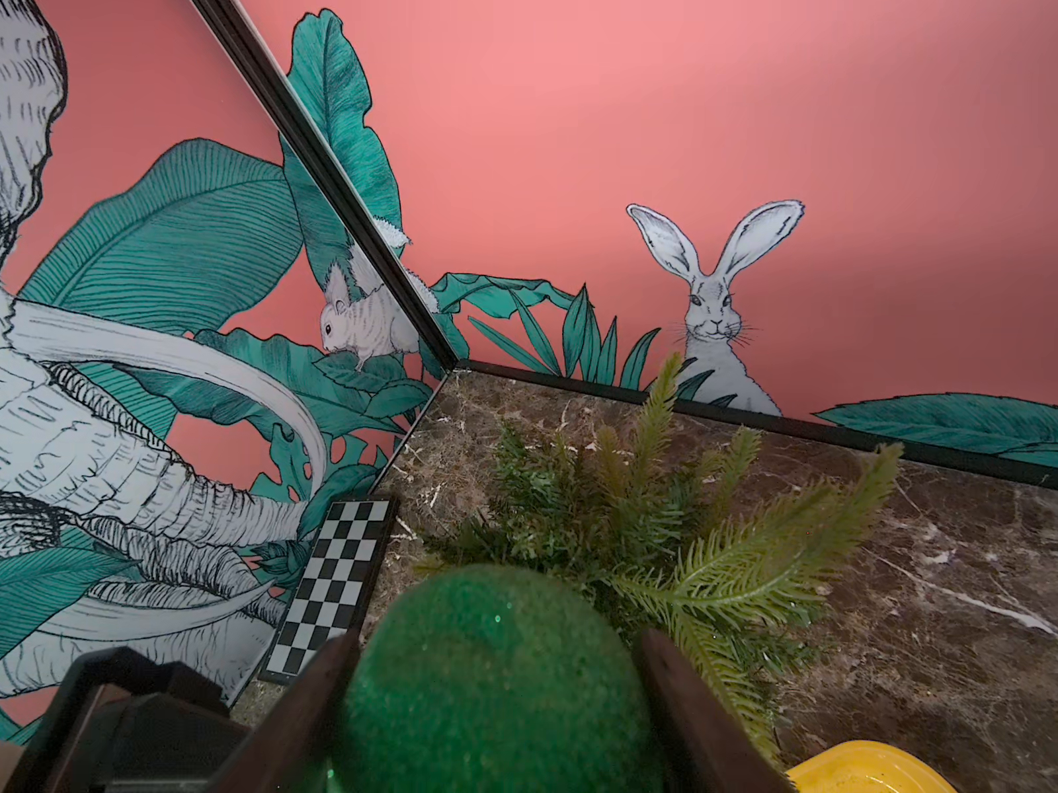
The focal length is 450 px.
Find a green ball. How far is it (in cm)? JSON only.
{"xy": [495, 689], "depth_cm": 6.8}
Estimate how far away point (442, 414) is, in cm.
86.5
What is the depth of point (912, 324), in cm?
42.7
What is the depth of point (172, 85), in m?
0.549
